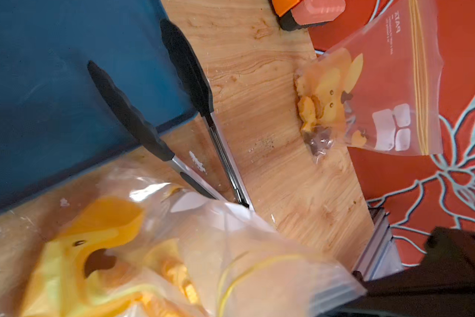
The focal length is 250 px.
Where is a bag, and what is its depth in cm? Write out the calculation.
Position in the image: (368, 89)
Edges: (301, 67), (442, 66)
Size in pixels = √((442 − 301)² + (67 − 66)²) = 141 px
True size ≈ 20.5 cm
Distance from the camera = focal length × true size ÷ size in pixels = 250 × 20.5 ÷ 141 = 36.3 cm
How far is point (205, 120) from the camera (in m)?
0.295
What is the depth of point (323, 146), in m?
0.437
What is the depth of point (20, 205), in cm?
17.8
